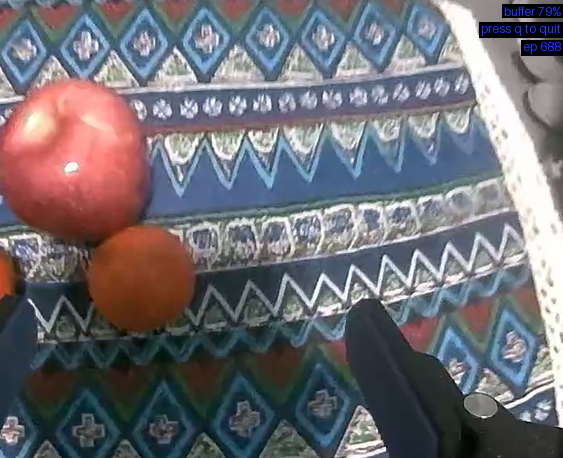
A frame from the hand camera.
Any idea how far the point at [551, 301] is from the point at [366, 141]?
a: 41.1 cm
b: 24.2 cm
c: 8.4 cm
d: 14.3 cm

d: 14.3 cm

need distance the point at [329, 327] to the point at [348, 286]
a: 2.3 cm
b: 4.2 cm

a: 2.3 cm

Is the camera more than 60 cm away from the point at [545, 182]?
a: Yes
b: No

b: No

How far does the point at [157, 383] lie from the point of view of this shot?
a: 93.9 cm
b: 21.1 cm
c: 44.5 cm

b: 21.1 cm

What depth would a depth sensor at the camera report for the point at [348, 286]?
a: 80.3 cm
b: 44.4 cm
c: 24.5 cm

c: 24.5 cm

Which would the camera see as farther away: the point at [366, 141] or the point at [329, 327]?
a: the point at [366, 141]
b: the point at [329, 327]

a: the point at [366, 141]

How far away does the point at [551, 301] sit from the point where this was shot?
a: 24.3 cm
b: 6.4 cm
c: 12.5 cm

a: 24.3 cm

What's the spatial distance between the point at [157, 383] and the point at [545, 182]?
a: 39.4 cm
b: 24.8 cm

b: 24.8 cm

